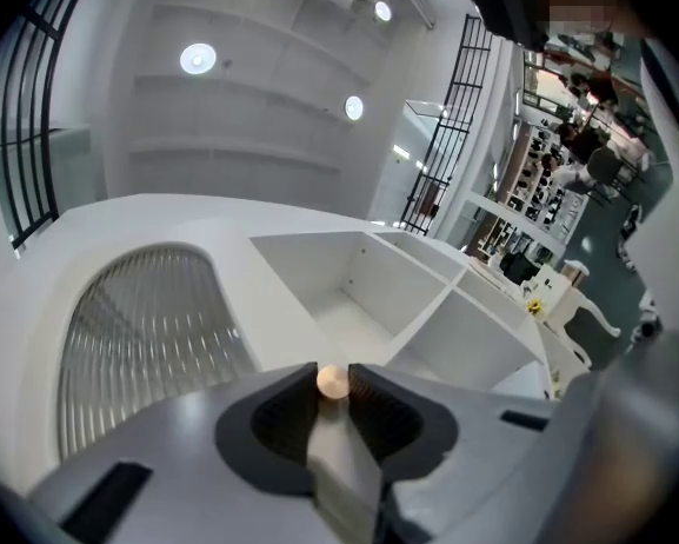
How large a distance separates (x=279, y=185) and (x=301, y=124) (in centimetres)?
153.7

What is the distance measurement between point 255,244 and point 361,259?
352 millimetres

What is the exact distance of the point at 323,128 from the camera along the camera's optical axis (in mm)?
3656

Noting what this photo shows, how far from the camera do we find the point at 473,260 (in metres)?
1.871

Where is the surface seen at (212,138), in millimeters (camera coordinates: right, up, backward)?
(-2405, 2578, -2483)

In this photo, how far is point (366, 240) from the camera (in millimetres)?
564

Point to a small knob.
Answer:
(332,380)

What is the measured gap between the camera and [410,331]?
0.760 feet

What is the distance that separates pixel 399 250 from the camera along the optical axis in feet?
1.677

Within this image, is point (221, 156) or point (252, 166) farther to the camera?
point (252, 166)

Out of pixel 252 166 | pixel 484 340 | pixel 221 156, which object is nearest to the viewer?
pixel 484 340

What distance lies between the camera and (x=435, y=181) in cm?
402.0

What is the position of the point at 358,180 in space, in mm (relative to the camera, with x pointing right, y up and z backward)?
(556, 2683, -4883)

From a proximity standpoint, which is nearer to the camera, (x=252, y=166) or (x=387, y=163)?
(x=252, y=166)

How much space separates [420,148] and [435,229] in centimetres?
285.5

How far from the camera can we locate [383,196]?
525.2 centimetres

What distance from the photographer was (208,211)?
1.006m

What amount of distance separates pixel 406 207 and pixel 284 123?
372.6cm
